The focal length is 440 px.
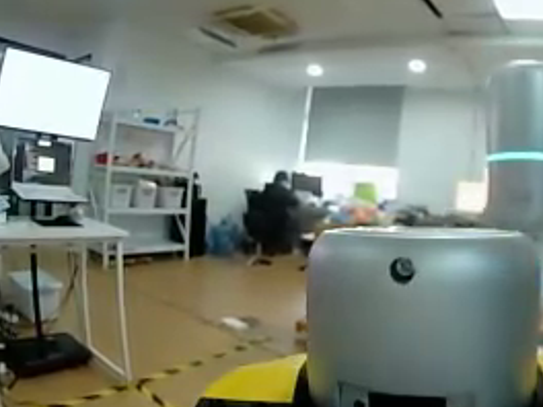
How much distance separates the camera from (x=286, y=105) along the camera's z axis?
6008 millimetres

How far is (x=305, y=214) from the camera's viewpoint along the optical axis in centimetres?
547.9

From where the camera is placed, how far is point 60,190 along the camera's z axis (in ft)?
6.62

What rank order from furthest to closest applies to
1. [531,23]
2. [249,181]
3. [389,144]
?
1. [249,181]
2. [389,144]
3. [531,23]

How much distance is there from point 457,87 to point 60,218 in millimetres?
4477

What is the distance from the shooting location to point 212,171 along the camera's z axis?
5.53 meters

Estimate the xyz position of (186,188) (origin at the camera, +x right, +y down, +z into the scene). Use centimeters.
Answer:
(-103.6, -16.7, 517.6)

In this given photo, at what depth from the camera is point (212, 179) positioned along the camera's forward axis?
18.173 feet

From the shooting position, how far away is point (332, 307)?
8.2 centimetres

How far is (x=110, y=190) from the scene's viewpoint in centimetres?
434.0

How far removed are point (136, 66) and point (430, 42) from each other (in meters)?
3.28

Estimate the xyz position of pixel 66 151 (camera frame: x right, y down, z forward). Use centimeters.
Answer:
(-110.4, -23.9, 211.1)

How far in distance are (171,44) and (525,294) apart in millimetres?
5444

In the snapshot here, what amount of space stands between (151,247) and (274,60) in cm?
258.6

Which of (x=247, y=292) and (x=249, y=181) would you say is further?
(x=249, y=181)

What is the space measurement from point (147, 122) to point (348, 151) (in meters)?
2.53

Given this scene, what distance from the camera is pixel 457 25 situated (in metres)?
3.51

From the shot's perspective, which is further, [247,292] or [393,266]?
[247,292]

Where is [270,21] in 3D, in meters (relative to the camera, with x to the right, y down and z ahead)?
(-0.099, -1.808, 4.179)

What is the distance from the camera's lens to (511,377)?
0.07 m

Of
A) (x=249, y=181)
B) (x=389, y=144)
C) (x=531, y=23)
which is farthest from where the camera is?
(x=249, y=181)

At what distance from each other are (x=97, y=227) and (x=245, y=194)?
12.654 ft

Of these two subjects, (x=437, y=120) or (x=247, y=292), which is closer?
(x=247, y=292)
